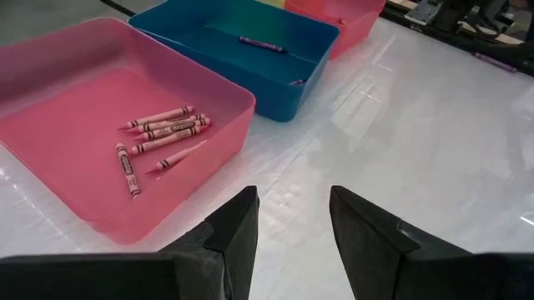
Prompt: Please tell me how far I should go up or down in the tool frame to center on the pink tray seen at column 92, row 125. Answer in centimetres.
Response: It's 2.1 cm down in the gripper's frame.

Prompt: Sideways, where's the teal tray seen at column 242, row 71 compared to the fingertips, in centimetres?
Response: Best guess: 4.3 cm left.

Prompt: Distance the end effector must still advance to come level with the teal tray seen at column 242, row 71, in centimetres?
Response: About 24.5 cm along the axis.

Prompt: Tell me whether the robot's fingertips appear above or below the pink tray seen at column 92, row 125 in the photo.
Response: In the photo, the robot's fingertips are below the pink tray seen at column 92, row 125.

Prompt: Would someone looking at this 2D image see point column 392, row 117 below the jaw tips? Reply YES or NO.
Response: NO.

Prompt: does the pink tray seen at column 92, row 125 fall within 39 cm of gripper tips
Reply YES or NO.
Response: YES.

